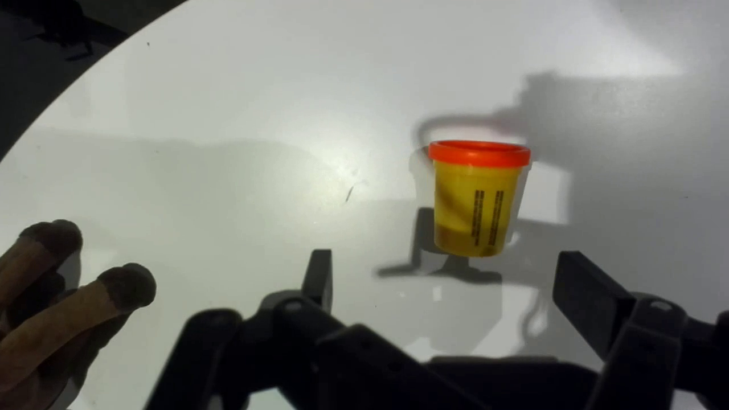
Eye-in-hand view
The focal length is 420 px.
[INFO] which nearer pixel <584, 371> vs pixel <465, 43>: Pixel <584, 371>.
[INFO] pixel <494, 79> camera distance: 23.7 cm.
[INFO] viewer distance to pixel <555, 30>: 22.7 cm.
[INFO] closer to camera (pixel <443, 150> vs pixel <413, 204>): Pixel <443, 150>.
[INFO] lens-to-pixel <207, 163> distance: 27.8 cm.
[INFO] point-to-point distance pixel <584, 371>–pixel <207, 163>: 24.9 cm.
